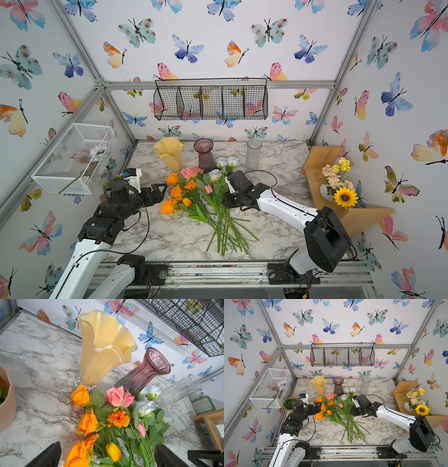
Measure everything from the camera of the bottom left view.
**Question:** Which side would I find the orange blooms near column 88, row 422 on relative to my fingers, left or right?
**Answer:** left

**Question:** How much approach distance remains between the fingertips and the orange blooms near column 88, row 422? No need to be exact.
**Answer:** 6 inches

